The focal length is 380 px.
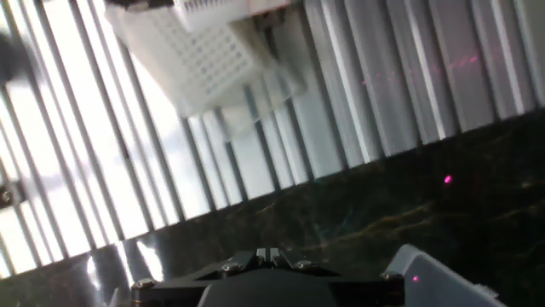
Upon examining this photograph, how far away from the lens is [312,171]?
1.388ft

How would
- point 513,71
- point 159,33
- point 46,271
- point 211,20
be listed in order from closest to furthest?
1. point 211,20
2. point 159,33
3. point 513,71
4. point 46,271

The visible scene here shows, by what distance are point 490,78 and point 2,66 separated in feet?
1.756

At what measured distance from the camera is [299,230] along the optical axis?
0.435 meters

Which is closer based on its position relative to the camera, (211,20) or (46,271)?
(211,20)

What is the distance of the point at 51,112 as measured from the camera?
44.9cm

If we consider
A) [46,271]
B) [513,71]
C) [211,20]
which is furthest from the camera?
[46,271]

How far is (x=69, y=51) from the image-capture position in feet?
1.428

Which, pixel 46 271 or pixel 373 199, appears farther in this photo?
pixel 46 271

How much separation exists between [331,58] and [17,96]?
1.197 ft

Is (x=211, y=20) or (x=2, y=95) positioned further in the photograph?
(x=2, y=95)

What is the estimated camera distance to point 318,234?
0.433 metres

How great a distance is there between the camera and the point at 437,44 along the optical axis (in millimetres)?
390

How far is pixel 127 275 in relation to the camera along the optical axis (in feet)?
1.536

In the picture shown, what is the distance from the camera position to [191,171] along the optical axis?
0.440m

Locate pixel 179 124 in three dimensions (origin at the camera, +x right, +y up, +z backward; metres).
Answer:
(-0.108, 0.028, -0.433)

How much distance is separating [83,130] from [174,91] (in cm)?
15.9

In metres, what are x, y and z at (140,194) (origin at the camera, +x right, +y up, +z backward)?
(-0.158, -0.051, -0.451)

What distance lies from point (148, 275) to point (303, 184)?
218mm

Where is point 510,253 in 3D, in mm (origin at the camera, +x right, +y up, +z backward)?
(251, -110, -411)

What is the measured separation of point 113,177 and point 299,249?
232mm

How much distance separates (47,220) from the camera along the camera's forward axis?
470 millimetres

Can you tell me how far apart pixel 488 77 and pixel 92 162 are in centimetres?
44.2
